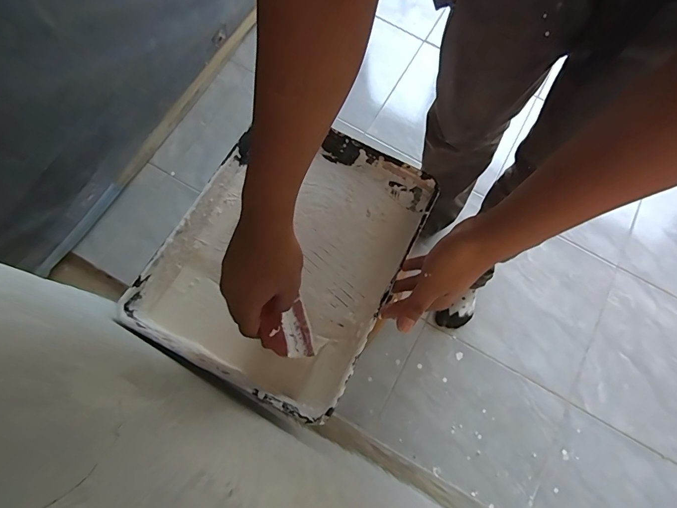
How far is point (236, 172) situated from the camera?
0.541 m

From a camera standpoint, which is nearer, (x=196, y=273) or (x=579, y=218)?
(x=579, y=218)

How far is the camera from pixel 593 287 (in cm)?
101.2

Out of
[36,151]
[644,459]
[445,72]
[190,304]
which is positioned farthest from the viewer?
[644,459]

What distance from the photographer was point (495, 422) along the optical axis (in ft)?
2.935

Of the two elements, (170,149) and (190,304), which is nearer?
(190,304)

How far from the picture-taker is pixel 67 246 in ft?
3.052

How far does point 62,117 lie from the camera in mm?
690

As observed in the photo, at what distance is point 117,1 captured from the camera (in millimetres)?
664

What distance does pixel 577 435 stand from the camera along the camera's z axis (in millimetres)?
892

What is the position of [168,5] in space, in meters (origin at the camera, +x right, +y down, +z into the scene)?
(-0.344, -0.503, 0.786)

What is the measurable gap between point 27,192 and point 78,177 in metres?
0.109

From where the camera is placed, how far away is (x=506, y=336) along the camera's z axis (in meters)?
0.961

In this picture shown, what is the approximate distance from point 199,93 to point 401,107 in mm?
568

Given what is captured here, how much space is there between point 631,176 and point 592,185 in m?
0.026

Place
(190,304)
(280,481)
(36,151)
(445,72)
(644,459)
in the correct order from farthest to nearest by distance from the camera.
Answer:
(644,459), (36,151), (445,72), (190,304), (280,481)

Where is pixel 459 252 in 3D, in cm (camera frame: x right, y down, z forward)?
(11.4, -0.1, 35.4)

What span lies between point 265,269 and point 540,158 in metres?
0.494

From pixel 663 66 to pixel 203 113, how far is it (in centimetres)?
105.1

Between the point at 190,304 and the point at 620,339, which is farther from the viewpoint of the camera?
the point at 620,339

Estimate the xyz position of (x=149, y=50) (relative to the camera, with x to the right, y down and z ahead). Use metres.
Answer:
(-0.387, -0.418, 0.797)

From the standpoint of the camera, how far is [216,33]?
994 mm

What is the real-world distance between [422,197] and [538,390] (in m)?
0.676
